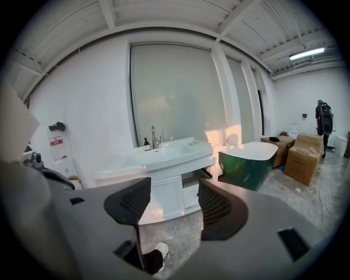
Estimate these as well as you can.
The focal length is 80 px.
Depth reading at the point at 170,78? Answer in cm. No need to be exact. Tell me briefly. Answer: 113 cm, roughly.
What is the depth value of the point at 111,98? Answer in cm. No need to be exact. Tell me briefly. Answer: 79 cm, roughly.
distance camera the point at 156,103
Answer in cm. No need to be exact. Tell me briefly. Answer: 110 cm, roughly.
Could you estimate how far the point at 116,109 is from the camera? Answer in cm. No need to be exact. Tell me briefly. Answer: Its depth is about 82 cm.
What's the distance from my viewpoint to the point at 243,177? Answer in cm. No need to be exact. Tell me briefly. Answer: It's 69 cm away.
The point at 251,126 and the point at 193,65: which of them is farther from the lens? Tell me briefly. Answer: Farther: the point at 251,126
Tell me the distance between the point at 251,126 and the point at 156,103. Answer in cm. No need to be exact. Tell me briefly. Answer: The distance is about 233 cm.
